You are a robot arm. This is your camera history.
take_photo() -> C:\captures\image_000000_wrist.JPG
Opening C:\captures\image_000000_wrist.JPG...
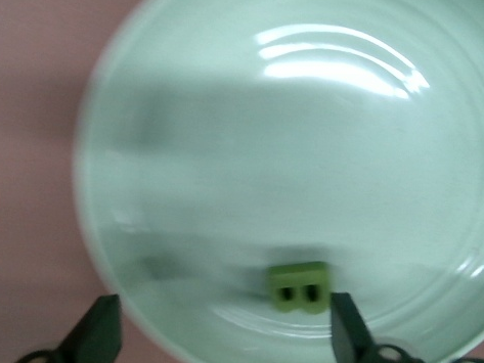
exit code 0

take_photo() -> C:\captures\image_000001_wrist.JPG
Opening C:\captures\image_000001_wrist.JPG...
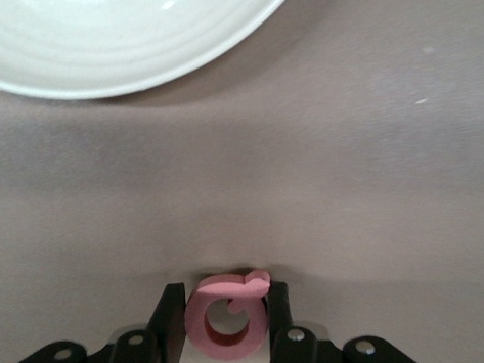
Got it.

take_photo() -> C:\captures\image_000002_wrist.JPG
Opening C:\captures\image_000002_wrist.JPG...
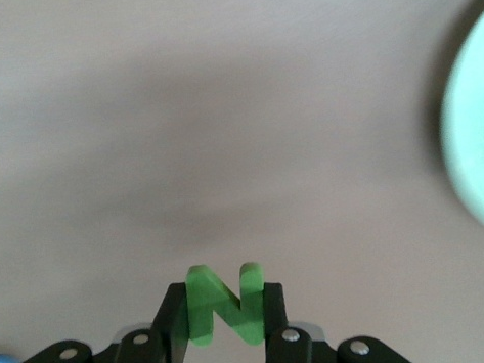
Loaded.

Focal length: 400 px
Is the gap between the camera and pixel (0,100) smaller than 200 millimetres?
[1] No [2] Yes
1
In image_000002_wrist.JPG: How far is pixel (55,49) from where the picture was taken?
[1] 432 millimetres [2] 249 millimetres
2
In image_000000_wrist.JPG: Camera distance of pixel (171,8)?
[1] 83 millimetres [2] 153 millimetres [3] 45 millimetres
2
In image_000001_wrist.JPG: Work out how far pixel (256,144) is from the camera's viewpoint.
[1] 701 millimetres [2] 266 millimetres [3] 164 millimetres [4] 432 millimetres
3
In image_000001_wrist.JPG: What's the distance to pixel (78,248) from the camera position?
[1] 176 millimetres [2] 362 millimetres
1
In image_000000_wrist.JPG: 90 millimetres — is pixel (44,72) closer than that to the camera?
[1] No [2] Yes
1
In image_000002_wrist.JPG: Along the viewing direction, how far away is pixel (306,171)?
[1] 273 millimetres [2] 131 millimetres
1
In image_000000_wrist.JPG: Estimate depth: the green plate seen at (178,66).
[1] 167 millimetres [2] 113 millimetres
1
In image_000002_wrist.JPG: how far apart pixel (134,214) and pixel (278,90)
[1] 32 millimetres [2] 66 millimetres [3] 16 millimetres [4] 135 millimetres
4
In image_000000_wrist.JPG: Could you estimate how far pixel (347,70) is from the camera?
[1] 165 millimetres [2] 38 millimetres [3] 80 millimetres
1
